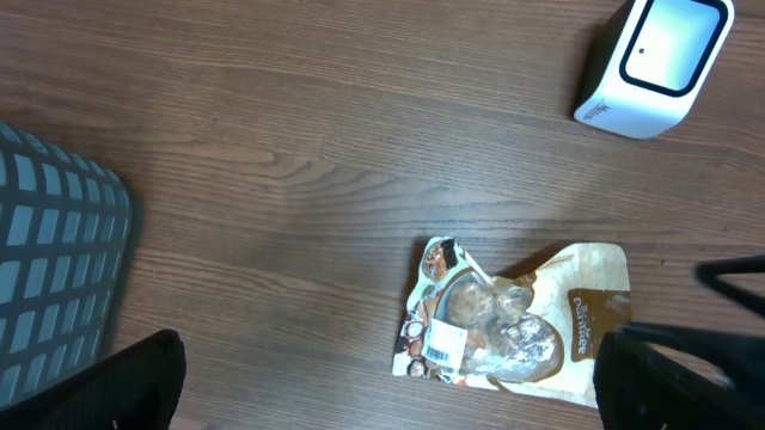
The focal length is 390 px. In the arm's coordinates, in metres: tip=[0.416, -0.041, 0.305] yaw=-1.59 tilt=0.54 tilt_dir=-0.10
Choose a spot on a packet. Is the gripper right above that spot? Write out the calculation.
Packet: pixel (500, 333)
Going straight down, the gripper lands at: (368, 273)
Error right in the picture ~ 0.127 m
Error up in the picture ~ -0.055 m
Picture right, in the arm's axes = (cos(yaw), sin(yaw)) = (cos(-1.59), sin(-1.59)) = (-0.019, -1.000)
Picture up, in the arm's axes = (-sin(yaw), cos(yaw)) = (1.000, -0.019)
Move = error right * picture right + error up * picture up = 0.127 * (-0.019, -1.000) + (-0.055) * (1.000, -0.019) = (-0.057, -0.126) m
Target = tip + move = (0.416, -0.041) + (-0.057, -0.126) = (0.359, -0.167) m
Length of the move = sqrt((-0.057)**2 + (-0.126)**2) = 0.138 m
Lined up (within 0.02 m)? 0.138 >= 0.02, so no
